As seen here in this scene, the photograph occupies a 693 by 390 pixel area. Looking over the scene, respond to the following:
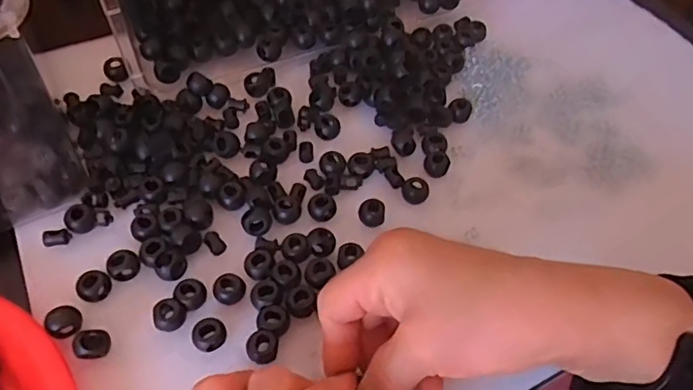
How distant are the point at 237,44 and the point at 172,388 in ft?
0.82

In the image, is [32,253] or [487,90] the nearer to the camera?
[32,253]

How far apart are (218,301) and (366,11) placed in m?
0.24

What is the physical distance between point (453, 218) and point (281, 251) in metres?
0.11

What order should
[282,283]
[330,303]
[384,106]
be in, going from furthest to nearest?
[384,106] > [282,283] > [330,303]

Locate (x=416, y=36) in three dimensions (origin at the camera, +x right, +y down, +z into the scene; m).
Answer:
(0.055, -0.123, 0.441)

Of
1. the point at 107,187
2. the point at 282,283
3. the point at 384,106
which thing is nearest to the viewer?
the point at 282,283

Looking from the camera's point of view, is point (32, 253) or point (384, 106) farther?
point (384, 106)

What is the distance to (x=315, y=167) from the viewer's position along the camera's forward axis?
1.228 ft

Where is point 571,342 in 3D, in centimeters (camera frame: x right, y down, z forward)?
(9.3, 6.1, 22.6)

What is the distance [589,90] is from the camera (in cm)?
41.4

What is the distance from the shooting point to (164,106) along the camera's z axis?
39.7 cm

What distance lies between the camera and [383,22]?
441 mm

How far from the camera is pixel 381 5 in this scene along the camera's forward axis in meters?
0.45

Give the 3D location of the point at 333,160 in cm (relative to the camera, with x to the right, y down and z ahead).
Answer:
(-0.8, -2.3, 37.5)

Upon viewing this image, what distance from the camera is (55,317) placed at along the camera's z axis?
30.4 cm

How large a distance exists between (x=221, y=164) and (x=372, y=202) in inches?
4.10

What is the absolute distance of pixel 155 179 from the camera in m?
0.36

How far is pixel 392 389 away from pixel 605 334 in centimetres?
9.6

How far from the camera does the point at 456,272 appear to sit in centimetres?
23.3

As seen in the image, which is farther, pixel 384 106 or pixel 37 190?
pixel 384 106

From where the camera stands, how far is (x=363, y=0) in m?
0.43

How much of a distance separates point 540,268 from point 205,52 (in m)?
0.30
